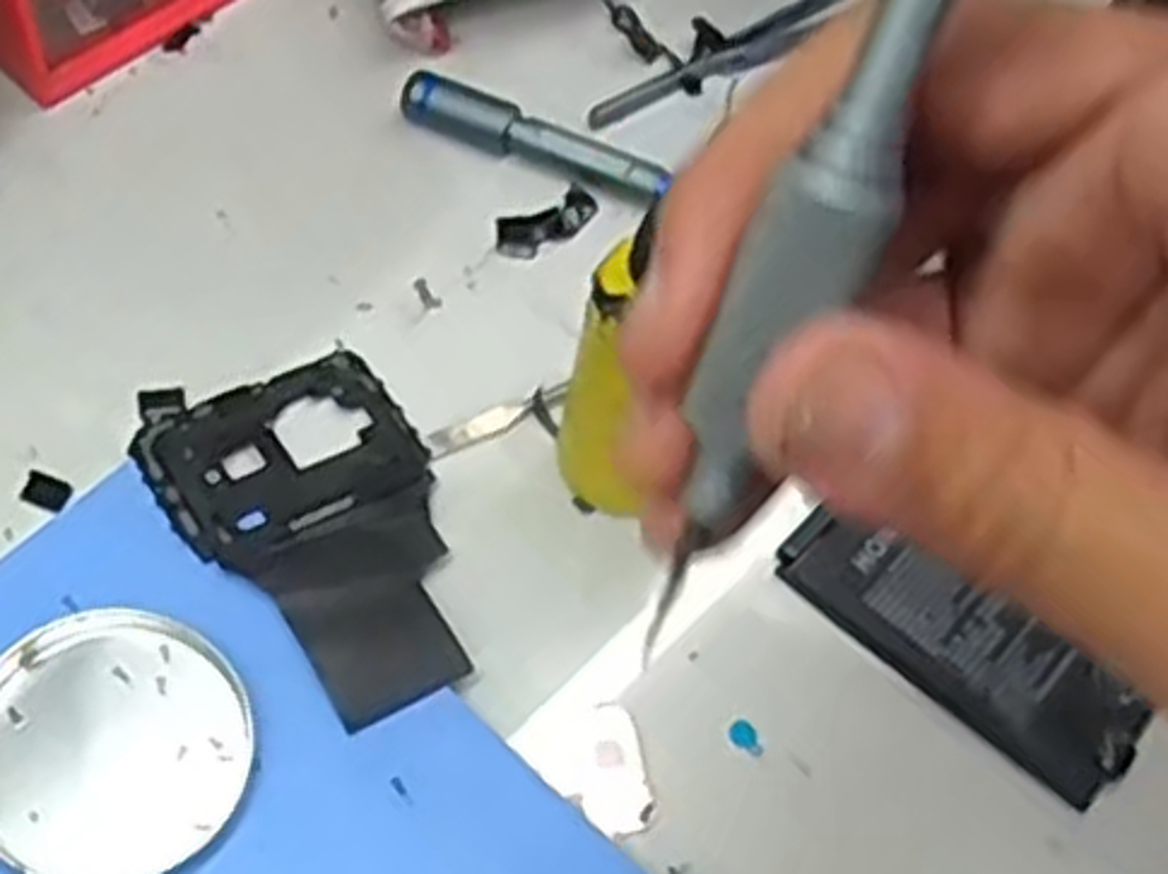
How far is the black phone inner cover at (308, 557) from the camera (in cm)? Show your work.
Edge pixels: (163, 391), (366, 729)
True size ≈ 9.9 cm
Size in the image = √((366 - 163)² + (729 - 391)²) = 394 px
Focal length ≈ 1500 px
Distance = focal length · true size / size in the image = 1500 · 9.9 / 394 = 37.7 cm
